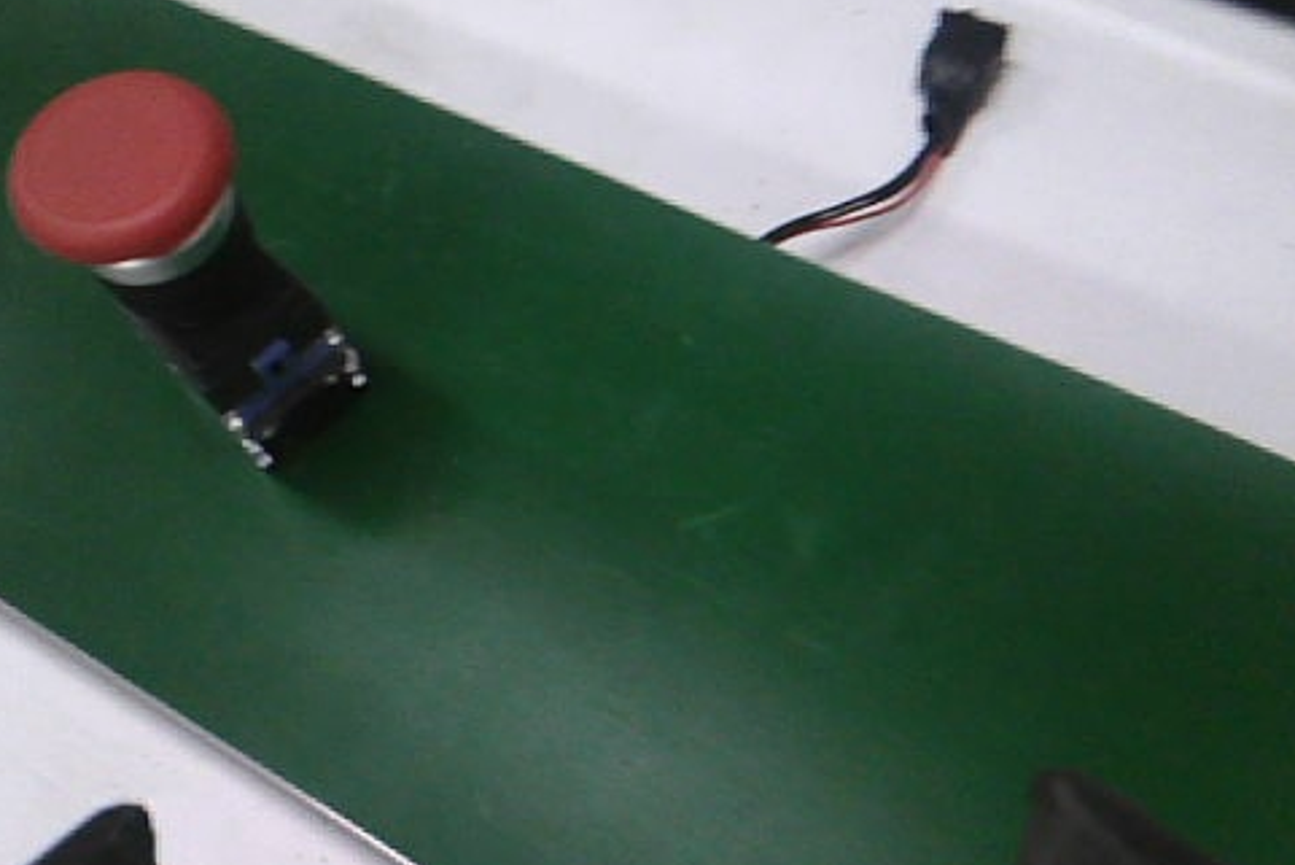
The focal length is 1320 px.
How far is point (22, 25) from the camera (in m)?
0.338
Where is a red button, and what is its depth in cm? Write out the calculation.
Pixel: (122, 168)
Edge pixels: (12, 167), (232, 167)
Apparent span = 232 - 12 = 220 px
Actual span: about 3.4 cm
Distance = focal length * actual span / apparent span = 1320 * 3.4 / 220 = 20.4 cm
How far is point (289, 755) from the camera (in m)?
0.249
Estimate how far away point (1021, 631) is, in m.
0.242
